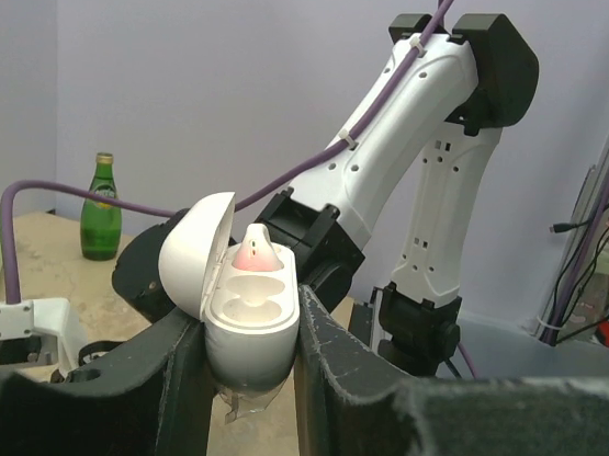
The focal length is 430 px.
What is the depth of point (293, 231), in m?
0.307
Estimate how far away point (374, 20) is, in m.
0.705
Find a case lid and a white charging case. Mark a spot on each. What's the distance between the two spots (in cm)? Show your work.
Case lid: pixel (192, 252), depth ≈ 10.2 cm
White charging case: pixel (248, 308), depth ≈ 10.5 cm
Gap in the image plane ≈ 1.9 cm
Depth gap = 10.5 - 10.2 = 0.3 cm
Distance = sqrt(gap in the image plane^2 + depth gap^2) = sqrt(1.9^2 + 0.3^2) = 1.9 cm
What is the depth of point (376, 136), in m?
0.324
